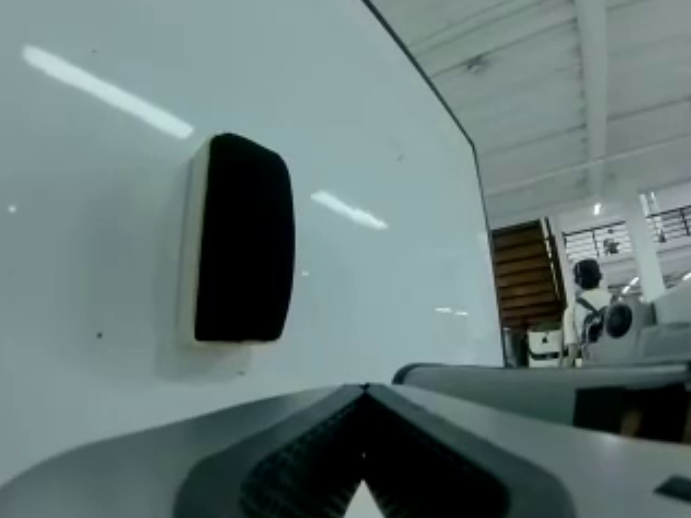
Q1. how wide the eraser is? Tell me briefly.
A1. roughly 6.2 centimetres

Q2. If I'm looking through this camera, how far away is the eraser? Tell me briefly.
A2. Roughly 17.1 centimetres from the viewpoint.

